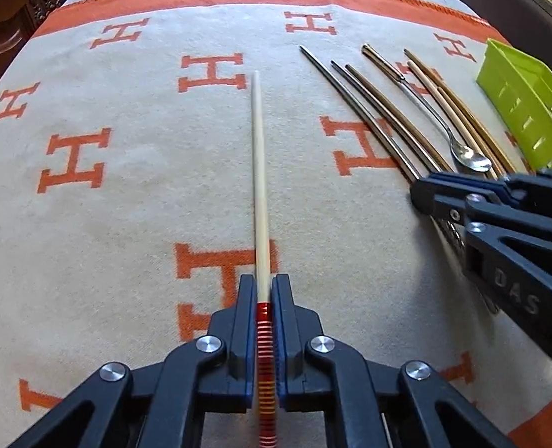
What's the camera depth reading for the cream chopstick at pixel (259,169)? Use cm. Number only.
15.6
Need depth of the spot at pixel (290,428) from the camera. Use cm. Number only.
10.5
Along the optical axis, what's the offset from the spot at pixel (299,348) to the spot at pixel (119,302)? Use cm. Number only.
3.9
What is the depth value of the spot at pixel (181,361)? Use cm. Number only.
7.3
I want to know how far the spot at pixel (444,311) is from the camera. Use cm. Number only.
13.2
